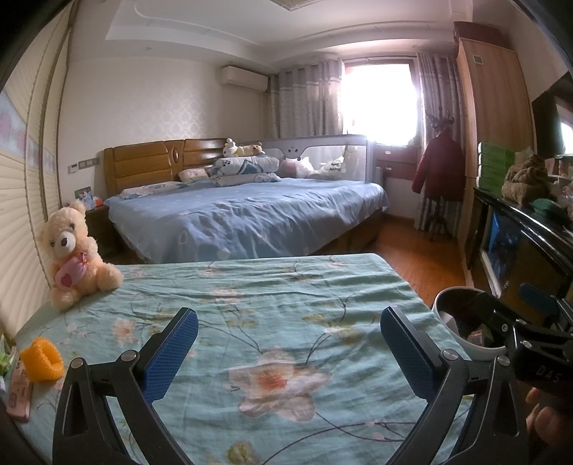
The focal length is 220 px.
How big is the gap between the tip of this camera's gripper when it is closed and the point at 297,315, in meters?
0.203

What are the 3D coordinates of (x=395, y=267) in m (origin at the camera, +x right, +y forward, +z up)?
(0.746, 1.438, -0.148)

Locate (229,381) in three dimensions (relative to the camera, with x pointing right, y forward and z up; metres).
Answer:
(-0.067, 0.208, -0.151)

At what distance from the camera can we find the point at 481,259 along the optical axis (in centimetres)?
88.4

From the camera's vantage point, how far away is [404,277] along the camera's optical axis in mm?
1312

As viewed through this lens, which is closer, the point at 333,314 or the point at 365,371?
the point at 365,371

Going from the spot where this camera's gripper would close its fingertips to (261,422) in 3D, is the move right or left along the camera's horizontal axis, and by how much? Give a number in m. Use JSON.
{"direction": "left", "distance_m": 0.027}

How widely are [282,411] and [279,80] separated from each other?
3.620m

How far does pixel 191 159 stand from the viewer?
2.260m

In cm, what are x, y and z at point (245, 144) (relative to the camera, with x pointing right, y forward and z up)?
(-57.7, 264.1, 132.3)

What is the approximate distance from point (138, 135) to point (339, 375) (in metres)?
2.565

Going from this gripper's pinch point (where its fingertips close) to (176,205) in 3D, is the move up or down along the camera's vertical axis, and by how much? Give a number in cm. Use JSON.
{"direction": "up", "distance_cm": 22.2}

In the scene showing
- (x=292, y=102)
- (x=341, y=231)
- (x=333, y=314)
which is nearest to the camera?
(x=333, y=314)

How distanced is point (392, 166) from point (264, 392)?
267.7 cm

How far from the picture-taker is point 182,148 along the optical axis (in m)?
2.139

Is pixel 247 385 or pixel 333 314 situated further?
pixel 333 314

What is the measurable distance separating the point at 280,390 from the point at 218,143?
9.488 feet

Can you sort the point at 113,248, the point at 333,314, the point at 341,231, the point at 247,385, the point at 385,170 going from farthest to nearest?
1. the point at 385,170
2. the point at 113,248
3. the point at 341,231
4. the point at 333,314
5. the point at 247,385

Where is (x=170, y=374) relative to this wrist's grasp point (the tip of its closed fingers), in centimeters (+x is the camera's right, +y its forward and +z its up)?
(-5.2, -5.5, -2.1)

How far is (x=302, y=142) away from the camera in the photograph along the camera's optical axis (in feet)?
7.054

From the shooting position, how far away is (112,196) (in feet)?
5.221

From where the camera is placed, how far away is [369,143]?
174.7 centimetres

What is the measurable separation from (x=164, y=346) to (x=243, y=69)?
3375 mm

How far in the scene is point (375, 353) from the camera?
240 mm

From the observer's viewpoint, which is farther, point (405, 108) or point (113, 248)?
point (405, 108)

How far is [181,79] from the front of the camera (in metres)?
1.840

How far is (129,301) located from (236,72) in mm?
3135
